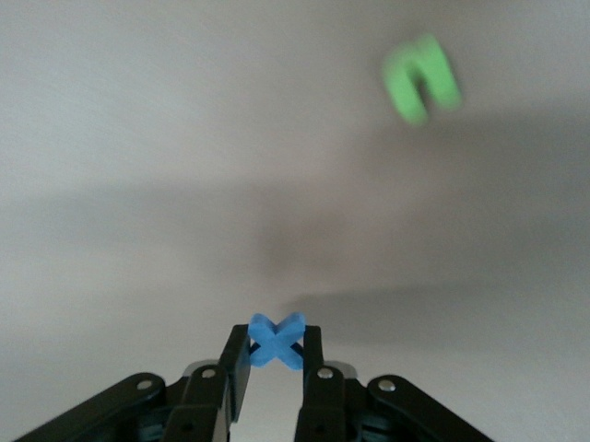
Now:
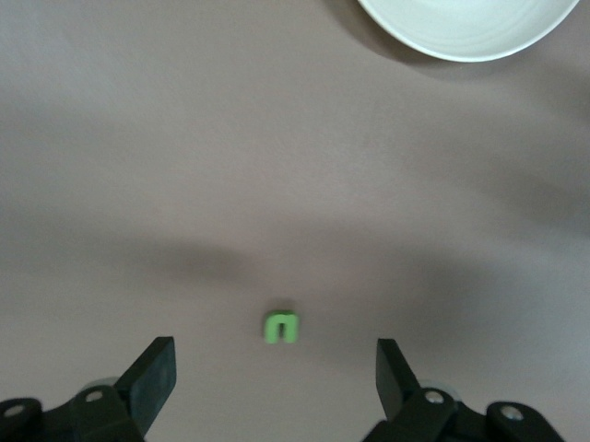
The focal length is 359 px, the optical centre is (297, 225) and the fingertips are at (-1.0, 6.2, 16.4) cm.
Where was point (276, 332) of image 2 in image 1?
[413, 86]
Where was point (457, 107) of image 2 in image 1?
out of view
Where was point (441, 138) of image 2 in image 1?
out of view
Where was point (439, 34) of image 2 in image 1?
out of view
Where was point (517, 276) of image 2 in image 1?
out of view
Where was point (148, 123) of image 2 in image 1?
out of view
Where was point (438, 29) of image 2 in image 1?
out of view
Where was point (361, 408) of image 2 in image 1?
out of view
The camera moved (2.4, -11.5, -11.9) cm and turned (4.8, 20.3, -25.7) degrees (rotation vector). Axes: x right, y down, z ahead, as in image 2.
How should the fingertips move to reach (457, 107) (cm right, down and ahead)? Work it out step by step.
Match in image 1: out of view, so can't triangulate
Estimated depth ≈ 27.0 cm
Right of the camera = (x − centre x) × depth / focal length = (457 − 297) × 27.0 / 359 = 12.0 cm
Down from the camera = (y − centre y) × depth / focal length = (107 − 225) × 27.0 / 359 = -8.9 cm
Offset = (right, down, depth) − fingertips = (12.0, -8.9, 27.0) − (-1.0, 6.2, 16.4) = (13.0, -15.1, 10.6) cm
Between the fingers? no
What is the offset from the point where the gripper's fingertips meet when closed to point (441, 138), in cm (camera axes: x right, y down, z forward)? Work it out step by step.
Match in image 1: out of view, so can't triangulate
Estimated depth ≈ 27.2 cm
Right of the camera = (x − centre x) × depth / focal length = (441 − 297) × 27.2 / 359 = 10.9 cm
Down from the camera = (y − centre y) × depth / focal length = (138 − 225) × 27.2 / 359 = -6.6 cm
Offset = (right, down, depth) − fingertips = (10.9, -6.6, 27.2) − (-1.0, 6.2, 16.4) = (11.9, -12.8, 10.8) cm
Between the fingers? no
